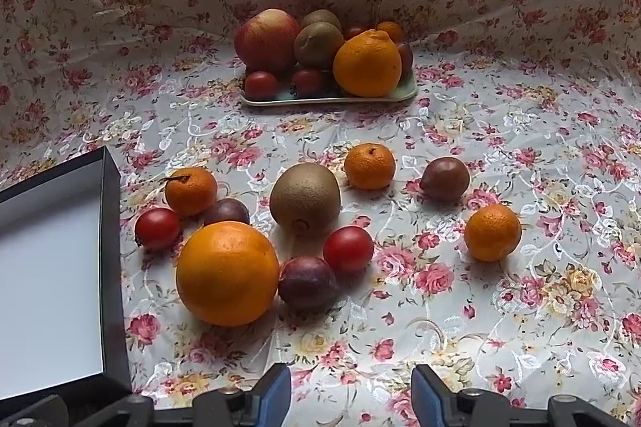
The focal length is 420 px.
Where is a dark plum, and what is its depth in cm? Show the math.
Position in the image: (445, 177)
Edge pixels: (424, 170), (465, 191)
Span in the image = sqrt((465 - 424)^2 + (191 - 170)^2) = 46 px
Physical span ≈ 3.6 cm
Distance from the camera = focal length * physical span / span in the image = 420 * 3.6 / 46 = 32.9 cm
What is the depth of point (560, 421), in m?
0.076
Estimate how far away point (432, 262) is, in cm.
29.7
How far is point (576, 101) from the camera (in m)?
0.421
